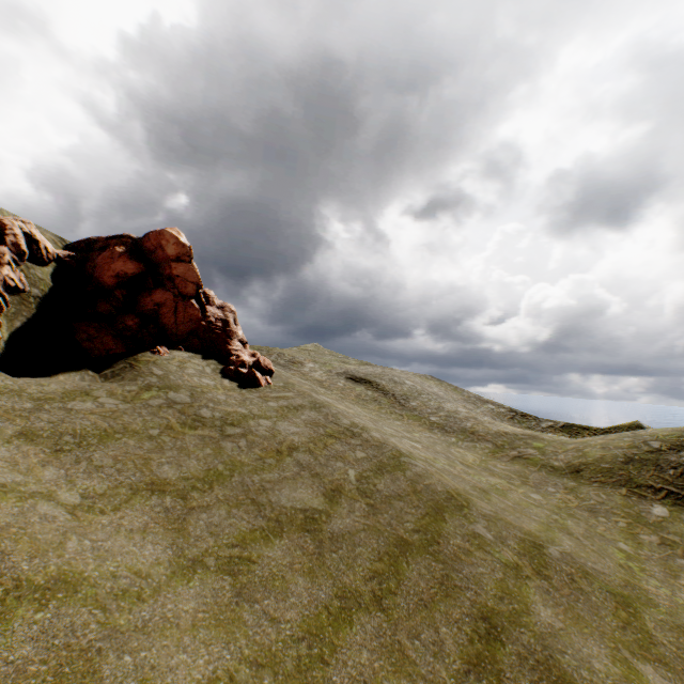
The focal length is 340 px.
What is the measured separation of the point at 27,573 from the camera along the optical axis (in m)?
7.03

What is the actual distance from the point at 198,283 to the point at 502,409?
162 feet

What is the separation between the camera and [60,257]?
21.2 m

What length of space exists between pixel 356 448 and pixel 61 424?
1225 cm

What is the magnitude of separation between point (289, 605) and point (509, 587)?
7514mm

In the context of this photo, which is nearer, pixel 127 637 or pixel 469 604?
pixel 127 637

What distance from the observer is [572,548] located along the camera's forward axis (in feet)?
49.1

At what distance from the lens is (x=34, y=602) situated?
664cm

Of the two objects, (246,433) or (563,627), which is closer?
(563,627)

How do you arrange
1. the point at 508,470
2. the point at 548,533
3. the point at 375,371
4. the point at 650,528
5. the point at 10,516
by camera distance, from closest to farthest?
1. the point at 10,516
2. the point at 548,533
3. the point at 650,528
4. the point at 508,470
5. the point at 375,371

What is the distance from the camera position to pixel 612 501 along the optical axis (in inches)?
849

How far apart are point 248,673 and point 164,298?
787 inches

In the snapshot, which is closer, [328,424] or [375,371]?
[328,424]

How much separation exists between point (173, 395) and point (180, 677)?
12152 millimetres

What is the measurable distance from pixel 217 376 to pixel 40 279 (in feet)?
34.8

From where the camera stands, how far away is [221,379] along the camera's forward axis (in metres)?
21.1

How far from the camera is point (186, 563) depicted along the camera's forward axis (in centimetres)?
926

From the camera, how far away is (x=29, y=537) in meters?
7.80

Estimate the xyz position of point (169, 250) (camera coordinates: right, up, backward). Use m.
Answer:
(-11.39, 6.03, -22.58)

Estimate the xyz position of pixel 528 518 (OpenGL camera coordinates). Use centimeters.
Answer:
(927, -879, -1700)

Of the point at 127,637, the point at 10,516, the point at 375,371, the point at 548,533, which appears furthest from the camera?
the point at 375,371

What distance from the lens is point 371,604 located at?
9812 mm

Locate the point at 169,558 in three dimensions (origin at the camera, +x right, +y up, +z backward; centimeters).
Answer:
(-463, -581, -918)
